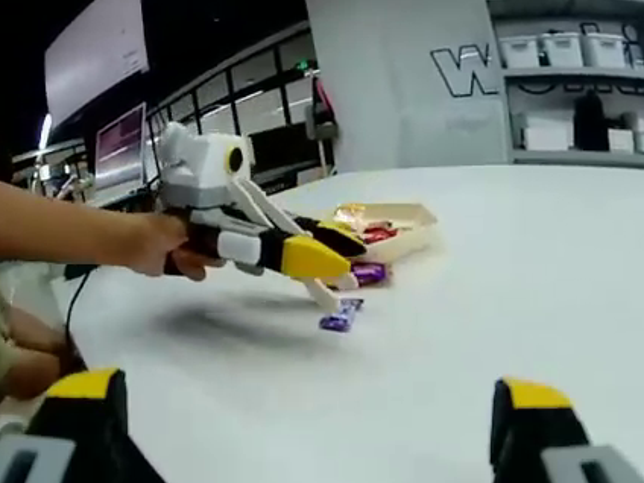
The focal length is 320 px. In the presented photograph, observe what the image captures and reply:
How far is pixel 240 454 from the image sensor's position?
0.142 meters

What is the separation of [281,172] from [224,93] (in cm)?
235.0

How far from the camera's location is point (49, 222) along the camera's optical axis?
227mm

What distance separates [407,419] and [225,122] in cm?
464.8

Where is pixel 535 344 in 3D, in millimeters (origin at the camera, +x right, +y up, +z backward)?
(152, -73, -181)

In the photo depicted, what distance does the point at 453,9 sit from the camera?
1.974 metres

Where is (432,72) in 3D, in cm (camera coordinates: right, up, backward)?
(94.5, 141.1, -229.7)

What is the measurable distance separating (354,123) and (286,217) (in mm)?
2621

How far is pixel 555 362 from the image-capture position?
6.20 inches

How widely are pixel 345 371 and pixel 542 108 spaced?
104.31 inches

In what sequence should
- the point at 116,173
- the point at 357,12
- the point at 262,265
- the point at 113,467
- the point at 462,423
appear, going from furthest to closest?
1. the point at 357,12
2. the point at 116,173
3. the point at 262,265
4. the point at 462,423
5. the point at 113,467

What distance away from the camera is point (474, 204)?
560 mm

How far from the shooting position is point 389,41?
2.300 metres

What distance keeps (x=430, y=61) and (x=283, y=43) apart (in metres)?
1.960

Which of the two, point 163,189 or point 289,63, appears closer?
point 163,189

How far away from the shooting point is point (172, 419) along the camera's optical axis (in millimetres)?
168

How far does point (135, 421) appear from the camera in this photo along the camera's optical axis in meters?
0.164

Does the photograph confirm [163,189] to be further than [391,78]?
No

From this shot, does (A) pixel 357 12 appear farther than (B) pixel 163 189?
Yes

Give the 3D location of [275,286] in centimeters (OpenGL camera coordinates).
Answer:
(-5.2, -5.1, -35.8)

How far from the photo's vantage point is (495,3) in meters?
1.460

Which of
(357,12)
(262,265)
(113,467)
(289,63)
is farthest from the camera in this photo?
(289,63)

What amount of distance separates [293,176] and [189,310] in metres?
2.442
